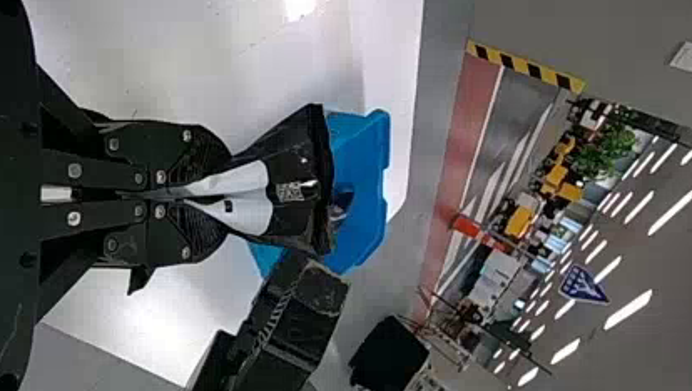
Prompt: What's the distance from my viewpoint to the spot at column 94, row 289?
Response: Roughly 34.3 cm.

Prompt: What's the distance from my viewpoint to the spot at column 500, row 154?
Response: Roughly 503.5 cm.

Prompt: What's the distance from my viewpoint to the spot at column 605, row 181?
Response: Roughly 860.4 cm.

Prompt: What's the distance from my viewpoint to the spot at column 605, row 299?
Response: Roughly 404.7 cm.

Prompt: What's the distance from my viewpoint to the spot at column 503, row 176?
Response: Roughly 606.8 cm.

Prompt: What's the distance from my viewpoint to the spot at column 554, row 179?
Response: Roughly 864.5 cm.

